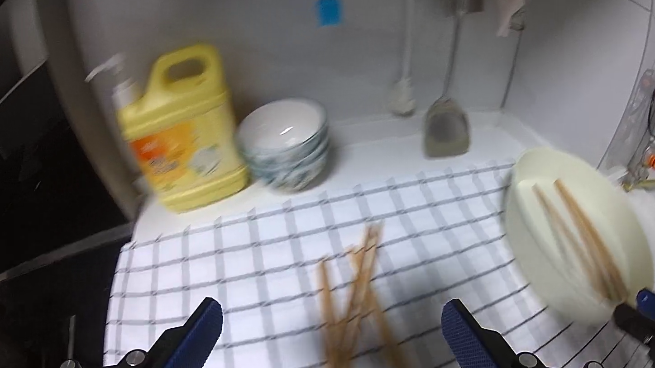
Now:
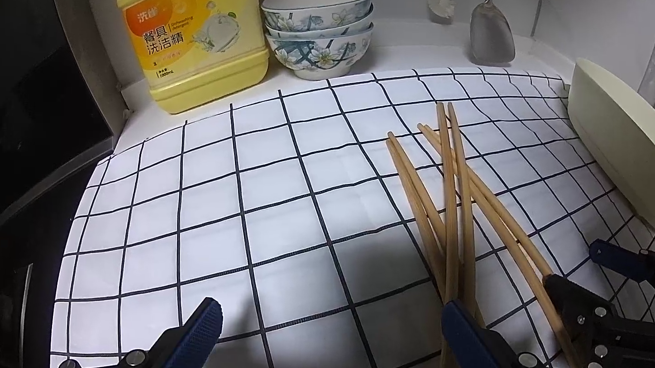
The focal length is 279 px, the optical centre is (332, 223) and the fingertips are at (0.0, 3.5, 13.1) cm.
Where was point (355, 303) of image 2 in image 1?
out of view
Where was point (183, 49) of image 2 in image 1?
[179, 173]
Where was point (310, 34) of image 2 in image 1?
[273, 167]
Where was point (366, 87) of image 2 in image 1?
[315, 209]
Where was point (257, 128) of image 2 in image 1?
[236, 244]
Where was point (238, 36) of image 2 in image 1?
[220, 162]
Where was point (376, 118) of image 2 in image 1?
[319, 240]
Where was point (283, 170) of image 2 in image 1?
[251, 283]
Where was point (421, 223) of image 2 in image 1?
[328, 329]
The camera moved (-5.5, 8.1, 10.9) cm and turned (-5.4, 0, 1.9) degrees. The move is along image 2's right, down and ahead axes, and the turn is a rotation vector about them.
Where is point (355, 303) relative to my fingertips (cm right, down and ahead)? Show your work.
Same point in image 1: out of view, so can't triangulate
Depth by eye ≈ 13.9 cm
Right of the camera = (x - centre x) × depth / focal length = (355 - 332) × 13.9 / 279 = 1.1 cm
Down from the camera = (y - centre y) × depth / focal length = (303 - 223) × 13.9 / 279 = 4.0 cm
Offset = (right, down, depth) - fingertips = (1.1, 4.0, 13.9) - (0.0, 3.5, 13.1) = (1.1, 0.5, 0.8) cm
Is that point where the fingertips would close? maybe
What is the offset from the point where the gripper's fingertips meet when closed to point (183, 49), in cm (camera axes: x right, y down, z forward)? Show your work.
Same point in image 1: (179, 173)
Lens distortion: too large to triangulate
Depth by eye ≈ 20.2 cm
Right of the camera ≈ -14.5 cm
Down from the camera ≈ -17.0 cm
Offset = (right, down, depth) - fingertips = (-14.5, -17.0, 20.2) - (0.0, 3.5, 13.1) = (-14.5, -20.5, 7.1) cm
Is that point where the fingertips would close? no
